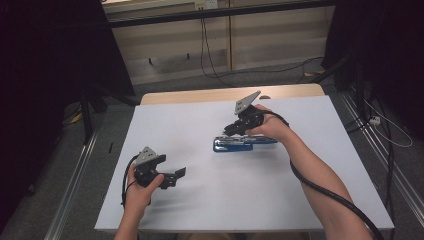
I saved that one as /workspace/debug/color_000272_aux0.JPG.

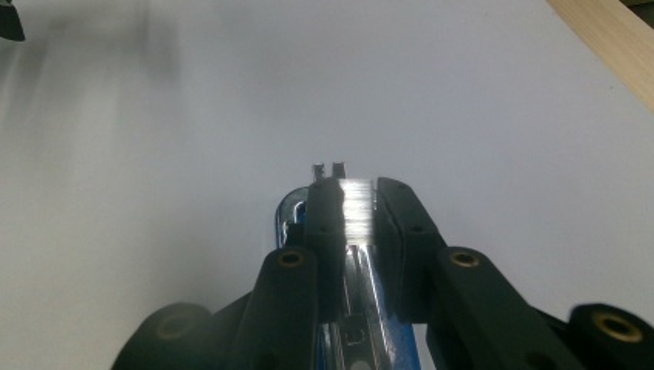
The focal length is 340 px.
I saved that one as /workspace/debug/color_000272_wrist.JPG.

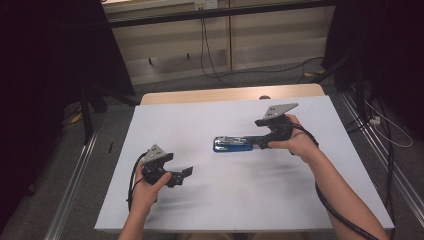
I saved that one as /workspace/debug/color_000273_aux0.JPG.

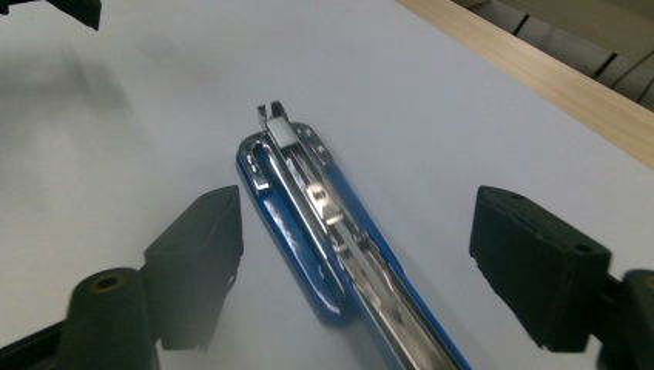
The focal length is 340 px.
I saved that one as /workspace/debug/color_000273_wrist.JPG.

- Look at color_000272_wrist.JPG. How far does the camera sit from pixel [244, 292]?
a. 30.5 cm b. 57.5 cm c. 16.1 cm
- c. 16.1 cm
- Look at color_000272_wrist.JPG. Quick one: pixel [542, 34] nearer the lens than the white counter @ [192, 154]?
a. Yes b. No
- b. No
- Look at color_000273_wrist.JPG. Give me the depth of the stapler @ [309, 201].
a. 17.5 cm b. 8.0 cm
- a. 17.5 cm
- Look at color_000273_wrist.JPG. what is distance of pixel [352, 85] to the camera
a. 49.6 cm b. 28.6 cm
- b. 28.6 cm
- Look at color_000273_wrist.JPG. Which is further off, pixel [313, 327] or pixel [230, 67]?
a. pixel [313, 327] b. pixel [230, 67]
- b. pixel [230, 67]
